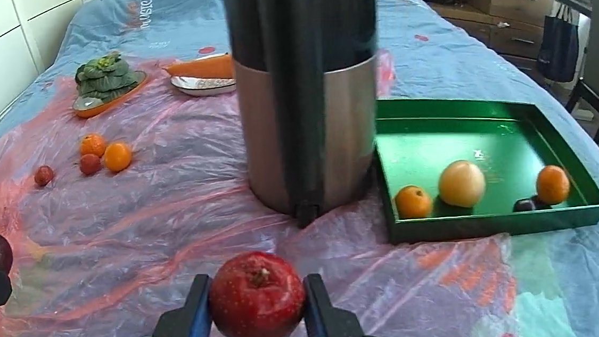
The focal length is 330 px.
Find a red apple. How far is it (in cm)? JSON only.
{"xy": [257, 297], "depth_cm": 9.7}
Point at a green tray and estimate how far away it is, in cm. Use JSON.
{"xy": [494, 225], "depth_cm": 24.9}
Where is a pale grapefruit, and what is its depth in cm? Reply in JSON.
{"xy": [462, 182], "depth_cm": 27.8}
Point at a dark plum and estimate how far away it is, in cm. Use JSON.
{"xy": [524, 204], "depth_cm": 25.5}
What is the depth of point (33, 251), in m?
0.34
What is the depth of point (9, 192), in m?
0.41
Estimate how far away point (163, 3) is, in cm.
106.5
